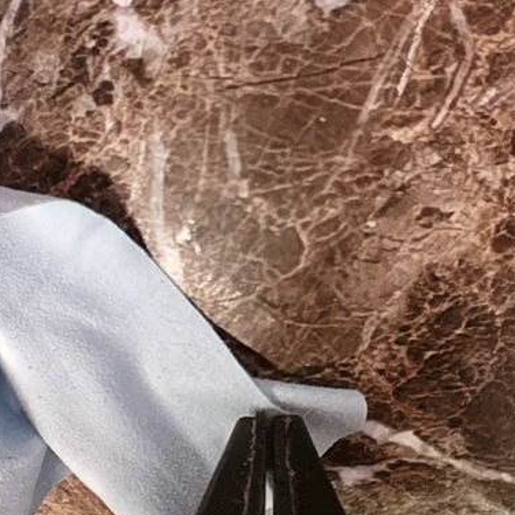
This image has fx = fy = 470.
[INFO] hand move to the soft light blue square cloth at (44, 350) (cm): left by 4.9, up by 1.9, forward by 0.5
